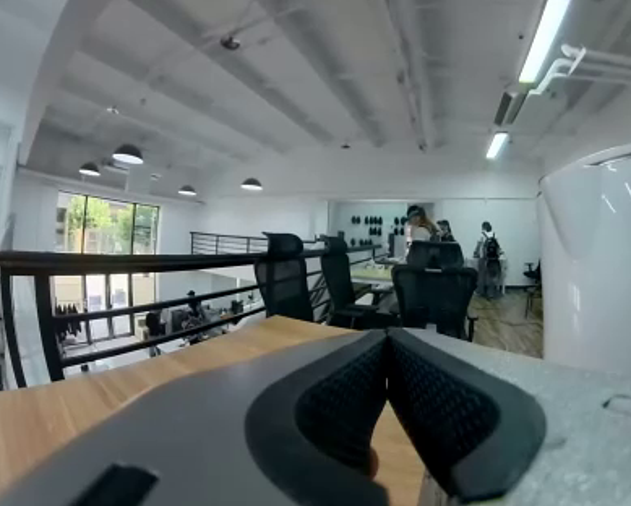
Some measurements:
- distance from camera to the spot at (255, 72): 3.4 m
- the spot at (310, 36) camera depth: 2.4 m
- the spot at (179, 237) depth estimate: 6.8 m
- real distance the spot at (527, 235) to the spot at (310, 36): 5.8 m
